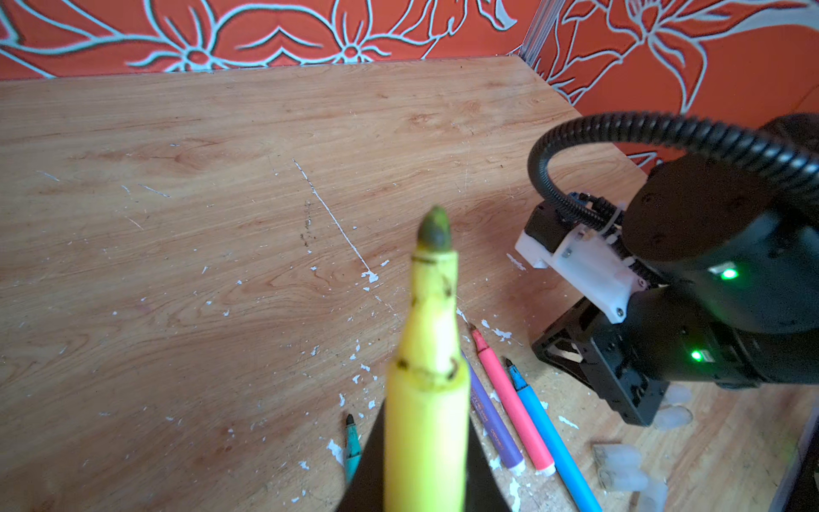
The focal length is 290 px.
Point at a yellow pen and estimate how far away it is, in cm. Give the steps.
Pixel: (433, 354)
Endpoints: (392, 358), (464, 360)
Span in the image = sqrt((464 - 392)^2 + (360 - 358)^2) = 72 px
Physical span ≈ 1.2 cm
Depth = focal length * physical span / span in the image = 290 * 1.2 / 72 = 4.8 cm
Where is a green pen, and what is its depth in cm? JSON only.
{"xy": [351, 438], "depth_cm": 21.2}
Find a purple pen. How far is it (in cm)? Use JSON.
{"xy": [493, 423], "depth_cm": 23.6}
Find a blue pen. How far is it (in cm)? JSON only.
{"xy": [581, 493], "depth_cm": 22.4}
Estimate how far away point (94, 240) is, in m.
0.252
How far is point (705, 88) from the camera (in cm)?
49.0
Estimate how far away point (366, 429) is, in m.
0.225
